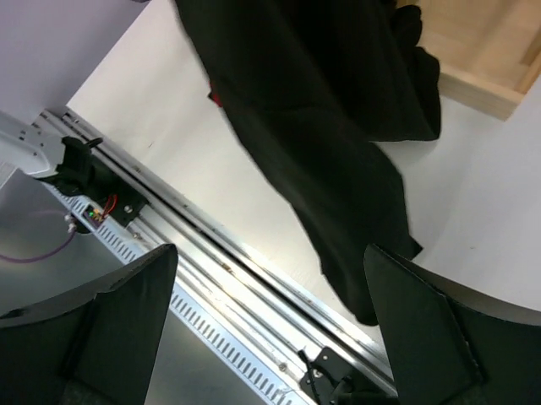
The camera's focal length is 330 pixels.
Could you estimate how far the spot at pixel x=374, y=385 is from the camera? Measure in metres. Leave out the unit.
0.445
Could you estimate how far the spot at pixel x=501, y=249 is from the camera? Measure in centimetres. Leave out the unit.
45.2
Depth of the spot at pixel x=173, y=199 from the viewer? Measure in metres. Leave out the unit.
0.618
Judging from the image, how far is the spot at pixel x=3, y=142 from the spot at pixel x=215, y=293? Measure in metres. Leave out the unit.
0.371
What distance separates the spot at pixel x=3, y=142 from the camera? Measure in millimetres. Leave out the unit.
447
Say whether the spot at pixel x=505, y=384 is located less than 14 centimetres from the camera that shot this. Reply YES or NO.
YES.
